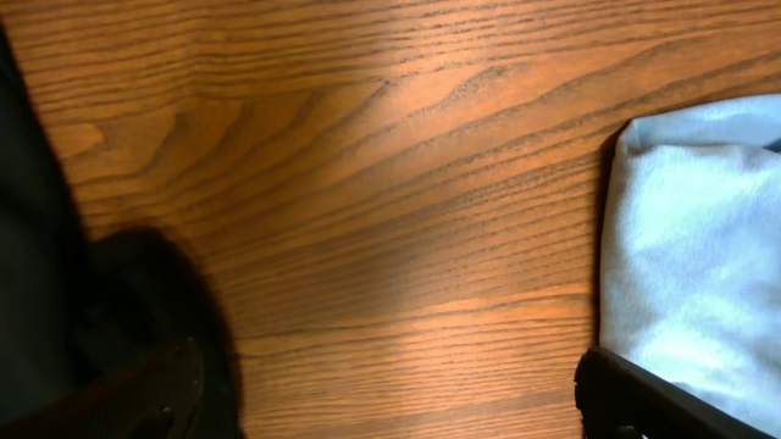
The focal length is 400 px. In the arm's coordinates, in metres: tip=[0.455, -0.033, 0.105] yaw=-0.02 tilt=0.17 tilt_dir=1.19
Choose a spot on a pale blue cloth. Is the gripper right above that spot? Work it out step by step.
Pale blue cloth: pixel (692, 215)
Where the gripper would land: (377, 223)
Gap right in the picture: about 0.145 m
Gap up in the picture: about 0.011 m
Picture right, in the arm's axes = (cos(yaw), sin(yaw)) = (cos(-0.02), sin(-0.02)) = (1.000, -0.020)
Picture up, in the arm's axes = (-sin(yaw), cos(yaw)) = (0.020, 1.000)
Move = gap right * picture right + gap up * picture up = 0.145 * (1.000, -0.020) + 0.011 * (0.020, 1.000) = (0.145, 0.008) m
Goal = tip + move = (0.455, -0.033) + (0.145, 0.008) = (0.600, -0.025) m
Distance to move = sqrt(0.145^2 + 0.008^2) = 0.145 m
Lined up (within 0.02 m)? 0.145 >= 0.02, so no
